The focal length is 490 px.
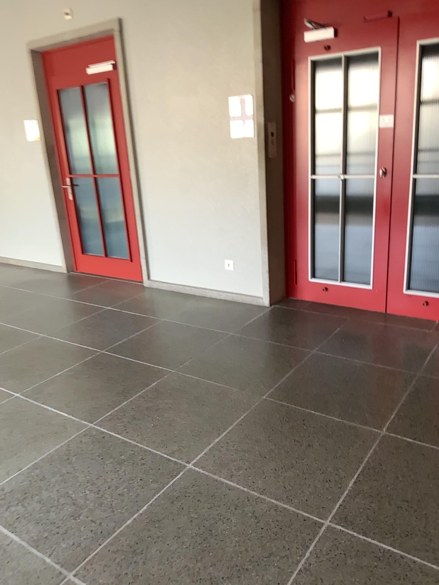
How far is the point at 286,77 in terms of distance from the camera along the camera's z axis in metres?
3.79

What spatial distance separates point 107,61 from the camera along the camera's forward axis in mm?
4605

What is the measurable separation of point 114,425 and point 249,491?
35.0 inches

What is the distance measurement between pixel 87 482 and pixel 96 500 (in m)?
0.14

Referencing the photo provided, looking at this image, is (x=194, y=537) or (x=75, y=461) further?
(x=75, y=461)

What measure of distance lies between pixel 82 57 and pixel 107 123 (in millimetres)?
706

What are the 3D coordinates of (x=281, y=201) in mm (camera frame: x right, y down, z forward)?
(511, -754, 4102)

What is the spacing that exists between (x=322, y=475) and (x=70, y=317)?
2776mm

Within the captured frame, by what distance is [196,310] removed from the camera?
4.21 m

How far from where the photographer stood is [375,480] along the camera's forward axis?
2.08 metres

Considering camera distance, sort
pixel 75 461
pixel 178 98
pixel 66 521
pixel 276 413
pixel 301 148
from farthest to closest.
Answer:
1. pixel 178 98
2. pixel 301 148
3. pixel 276 413
4. pixel 75 461
5. pixel 66 521

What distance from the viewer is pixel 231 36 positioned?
3734 mm

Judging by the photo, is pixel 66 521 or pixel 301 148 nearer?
pixel 66 521

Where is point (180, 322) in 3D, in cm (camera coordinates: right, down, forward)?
(-32, 26, 397)

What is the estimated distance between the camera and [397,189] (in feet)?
11.7

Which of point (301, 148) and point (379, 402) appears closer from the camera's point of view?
point (379, 402)

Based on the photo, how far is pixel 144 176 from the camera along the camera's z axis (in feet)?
15.2

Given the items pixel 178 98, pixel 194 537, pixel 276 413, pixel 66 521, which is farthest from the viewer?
pixel 178 98

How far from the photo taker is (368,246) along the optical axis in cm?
387

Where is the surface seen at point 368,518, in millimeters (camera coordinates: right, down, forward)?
(565, 872, 1867)

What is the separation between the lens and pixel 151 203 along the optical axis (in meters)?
4.70

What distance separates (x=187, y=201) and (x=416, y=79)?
6.80ft

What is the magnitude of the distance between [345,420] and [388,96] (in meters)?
2.29
